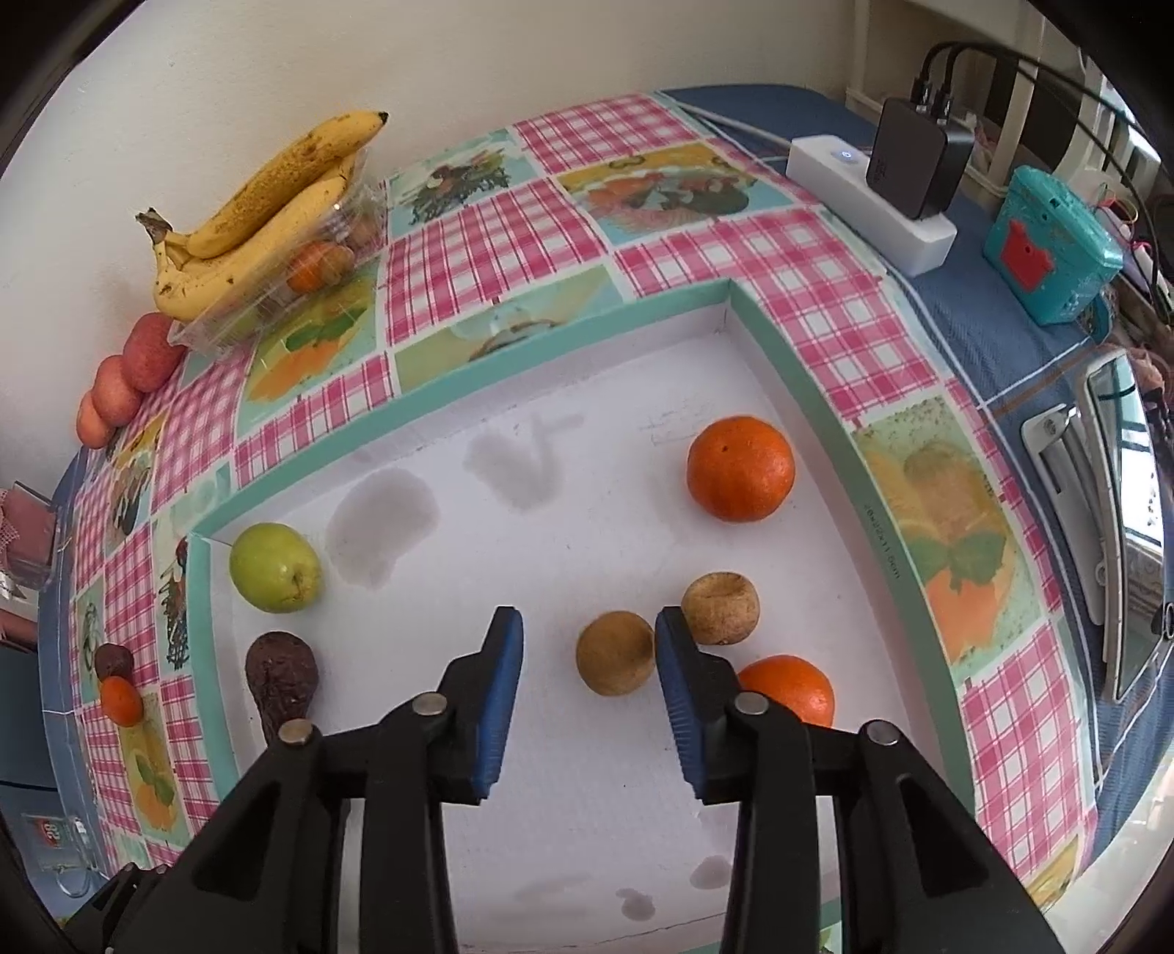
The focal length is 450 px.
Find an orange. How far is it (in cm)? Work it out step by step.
Position in the image: (739, 472)
Opposite edges: (741, 415), (741, 521)
Apparent size = 521 - 415 = 106 px
True size: about 3.4 cm
Depth = focal length * true size / apparent size = 450 * 3.4 / 106 = 14.4 cm
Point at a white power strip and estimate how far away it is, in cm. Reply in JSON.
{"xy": [821, 164], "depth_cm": 18.7}
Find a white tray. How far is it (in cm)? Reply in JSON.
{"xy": [540, 494], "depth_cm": 17.2}
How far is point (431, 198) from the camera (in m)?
0.273
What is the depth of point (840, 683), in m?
0.129
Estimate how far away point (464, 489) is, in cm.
17.8
